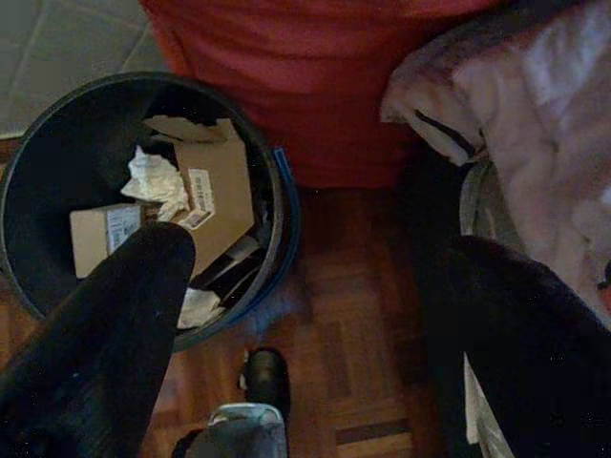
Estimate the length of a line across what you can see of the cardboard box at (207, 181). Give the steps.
True size ≈ 14.9 cm
Edges: (191, 123), (226, 249)
Size in the image = √((226 − 191)² + (249 − 123)²) = 131 px
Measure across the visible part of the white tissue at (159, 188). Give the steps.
True size ≈ 10.2 cm
Edges: (128, 165), (188, 209)
Size in the image = √((188 − 128)² + (209 − 165)²) = 74 px
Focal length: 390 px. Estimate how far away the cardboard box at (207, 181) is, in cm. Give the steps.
Depth = focal length × true size ÷ size in the image = 390 × 14.9 ÷ 131 = 44.4 cm
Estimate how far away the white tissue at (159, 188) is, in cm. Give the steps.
Depth = focal length × true size ÷ size in the image = 390 × 10.2 ÷ 74 = 53.8 cm
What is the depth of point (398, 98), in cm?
39.3
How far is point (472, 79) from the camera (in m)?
0.30
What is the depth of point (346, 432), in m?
0.64
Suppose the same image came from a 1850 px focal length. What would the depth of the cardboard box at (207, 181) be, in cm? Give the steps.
Depth = focal length × true size ÷ size in the image = 1850 × 14.9 ÷ 131 = 210.4 cm
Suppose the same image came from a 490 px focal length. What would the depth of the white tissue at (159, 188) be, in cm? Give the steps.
Depth = focal length × true size ÷ size in the image = 490 × 10.2 ÷ 74 = 67.5 cm
